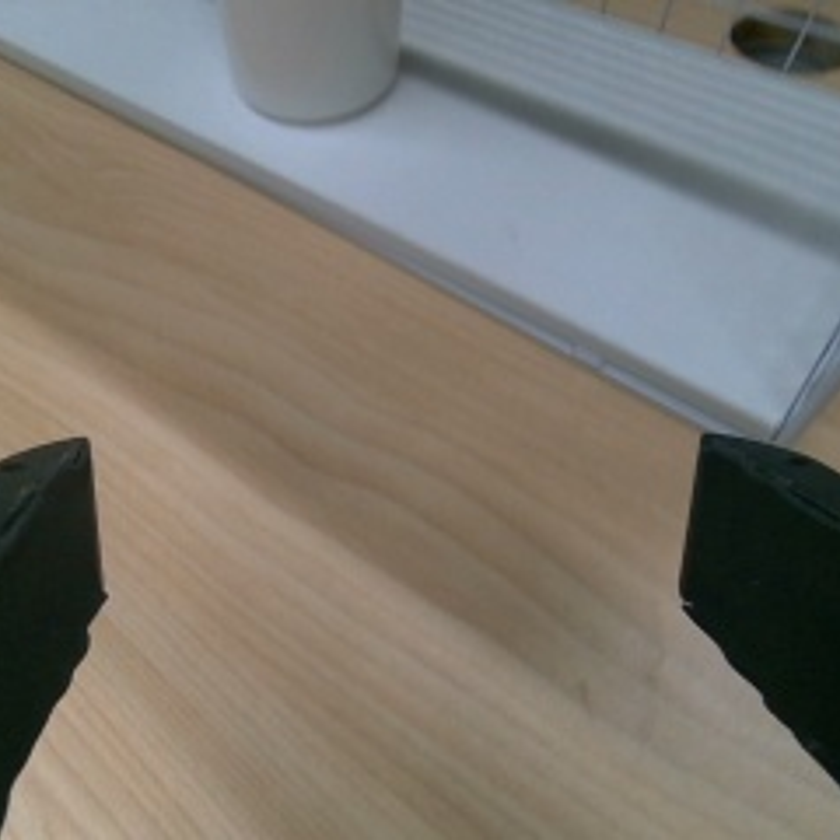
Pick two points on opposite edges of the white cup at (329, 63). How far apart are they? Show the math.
Physical size ≈ 6.0 cm
Opposite edges: (232, 63), (397, 63)
Apparent size = 397 - 232 = 165 px
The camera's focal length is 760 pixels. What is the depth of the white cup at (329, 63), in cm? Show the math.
Depth = focal length * physical size / apparent size = 760 * 6.0 / 165 = 27.6 cm
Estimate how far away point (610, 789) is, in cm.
17.4
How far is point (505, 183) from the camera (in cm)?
26.2
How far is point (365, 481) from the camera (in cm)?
22.0
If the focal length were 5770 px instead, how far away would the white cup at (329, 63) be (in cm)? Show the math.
Depth = focal length * physical size / apparent size = 5770 * 6.0 / 165 = 209.8 cm
